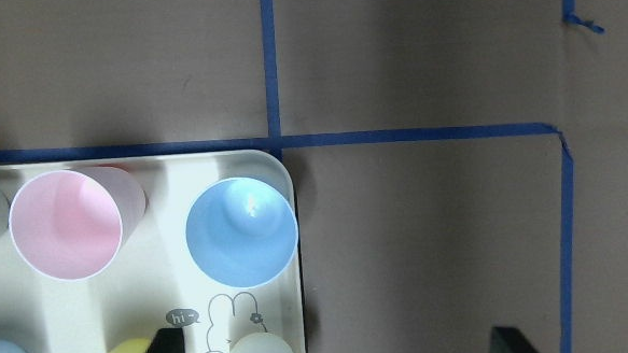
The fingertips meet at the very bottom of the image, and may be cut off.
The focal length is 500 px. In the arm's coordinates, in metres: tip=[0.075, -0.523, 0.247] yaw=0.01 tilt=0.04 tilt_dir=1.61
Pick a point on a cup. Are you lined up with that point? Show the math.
Cup: at (241, 226)
Where the gripper would land: (321, 203)
Offset right in the picture ≈ -0.067 m
Offset up in the picture ≈ -0.017 m
Picture right, in the arm's axes = (cos(yaw), sin(yaw)) = (cos(0.01), sin(0.01)) = (1.000, 0.010)
Picture up, in the arm's axes = (-sin(yaw), cos(yaw)) = (-0.010, 1.000)
Move = offset right * picture right + offset up * picture up = -0.067 * (1.000, 0.010) + (-0.017) * (-0.010, 1.000) = (-0.067, -0.018) m
Target = tip + move = (0.075, -0.523) + (-0.067, -0.018) = (0.008, -0.541) m
Length of the move = sqrt((-0.067)^2 + (-0.018)^2) = 0.069 m
Lined up (within 0.02 m)? 0.069 >= 0.02, so no
